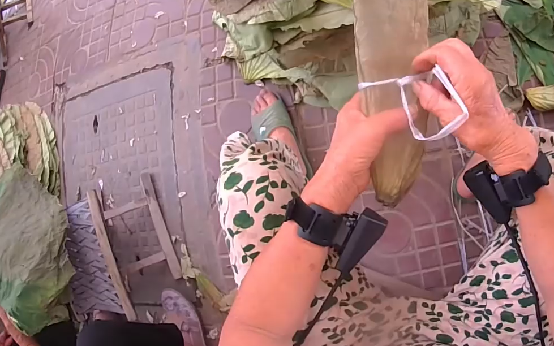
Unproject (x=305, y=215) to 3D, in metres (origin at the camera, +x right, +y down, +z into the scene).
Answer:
(0.026, 0.040, 0.328)

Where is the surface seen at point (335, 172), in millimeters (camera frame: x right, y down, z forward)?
(54, 0, 320)

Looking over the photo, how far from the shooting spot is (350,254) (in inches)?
13.77

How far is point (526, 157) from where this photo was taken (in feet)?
0.85

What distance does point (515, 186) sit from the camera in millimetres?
268

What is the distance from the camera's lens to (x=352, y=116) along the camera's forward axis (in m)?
0.34

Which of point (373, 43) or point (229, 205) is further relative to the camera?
point (229, 205)

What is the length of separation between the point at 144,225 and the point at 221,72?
460 mm

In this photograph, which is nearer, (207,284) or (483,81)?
(483,81)

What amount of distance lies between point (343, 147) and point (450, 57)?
0.427 ft

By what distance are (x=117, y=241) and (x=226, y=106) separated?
516 millimetres

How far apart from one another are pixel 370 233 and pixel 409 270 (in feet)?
1.46

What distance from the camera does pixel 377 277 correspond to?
717 mm

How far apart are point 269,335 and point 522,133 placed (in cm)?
32.4

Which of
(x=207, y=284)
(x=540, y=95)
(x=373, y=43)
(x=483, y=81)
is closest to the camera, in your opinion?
(x=483, y=81)

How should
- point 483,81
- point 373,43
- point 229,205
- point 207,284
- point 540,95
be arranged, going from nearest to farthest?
point 483,81, point 373,43, point 229,205, point 540,95, point 207,284

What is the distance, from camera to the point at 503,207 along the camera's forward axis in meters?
0.31

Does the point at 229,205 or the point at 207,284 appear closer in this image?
the point at 229,205

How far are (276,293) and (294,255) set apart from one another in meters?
0.04

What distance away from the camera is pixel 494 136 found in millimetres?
270

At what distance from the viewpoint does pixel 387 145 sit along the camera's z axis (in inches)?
13.14

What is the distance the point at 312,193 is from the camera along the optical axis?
0.33 m

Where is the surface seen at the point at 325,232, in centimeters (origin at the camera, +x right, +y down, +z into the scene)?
(4.5, 5.7, 33.0)
